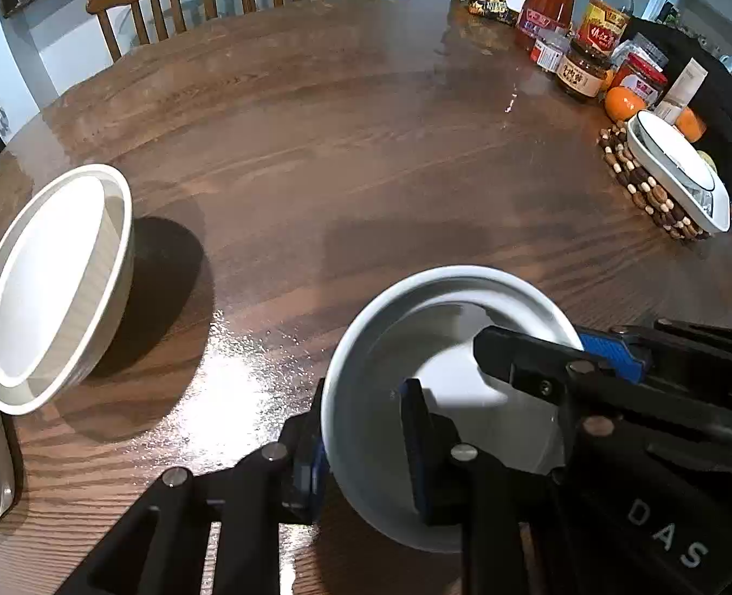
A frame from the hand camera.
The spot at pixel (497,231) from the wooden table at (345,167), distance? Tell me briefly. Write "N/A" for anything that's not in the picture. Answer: Roughly 10.3 centimetres in a straight line.
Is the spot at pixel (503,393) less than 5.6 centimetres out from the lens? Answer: nope
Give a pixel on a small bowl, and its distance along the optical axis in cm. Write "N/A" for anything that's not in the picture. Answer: (442,385), 11.8 centimetres
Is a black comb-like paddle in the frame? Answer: nope
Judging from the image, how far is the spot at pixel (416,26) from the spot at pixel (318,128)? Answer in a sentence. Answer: I'd say 28.3 centimetres.
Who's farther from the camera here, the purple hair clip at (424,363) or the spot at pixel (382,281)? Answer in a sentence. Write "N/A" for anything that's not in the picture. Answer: N/A
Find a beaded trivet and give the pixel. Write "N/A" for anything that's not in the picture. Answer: (639,185)
